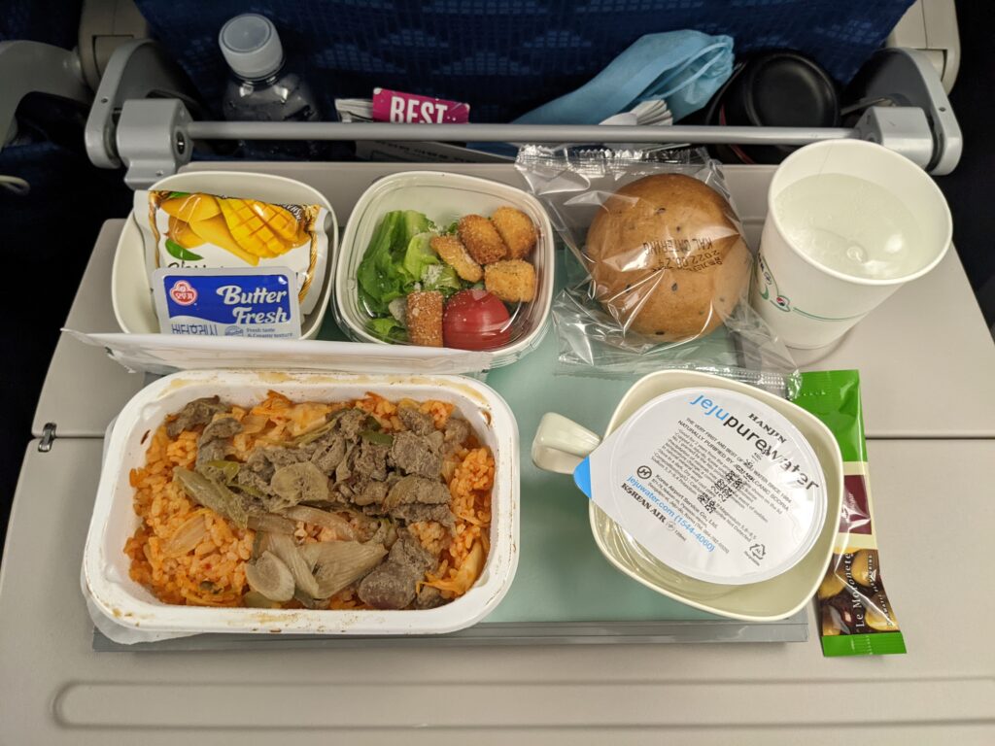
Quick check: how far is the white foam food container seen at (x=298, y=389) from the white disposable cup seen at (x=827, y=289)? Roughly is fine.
About 207 mm apart.
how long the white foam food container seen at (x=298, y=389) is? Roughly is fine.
Maybe 158 mm.
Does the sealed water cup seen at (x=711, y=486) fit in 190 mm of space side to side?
yes
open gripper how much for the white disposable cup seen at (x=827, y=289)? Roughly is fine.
Around 62 mm, I'd say.
